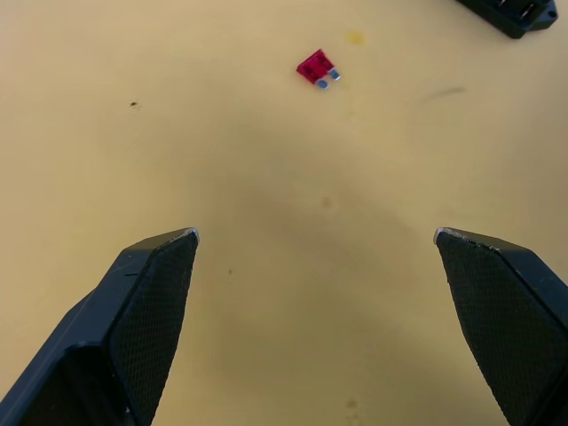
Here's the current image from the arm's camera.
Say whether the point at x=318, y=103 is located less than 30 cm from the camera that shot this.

Yes

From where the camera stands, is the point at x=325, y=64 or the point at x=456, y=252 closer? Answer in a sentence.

Out of the point at x=325, y=64 and the point at x=456, y=252, closest to the camera is the point at x=456, y=252.

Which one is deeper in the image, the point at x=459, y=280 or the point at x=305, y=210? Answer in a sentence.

Looking at the point at x=305, y=210 and the point at x=459, y=280, the one further back is the point at x=305, y=210.

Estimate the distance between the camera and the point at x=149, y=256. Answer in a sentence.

The distance from the camera to the point at x=149, y=256 is 7.4 cm.

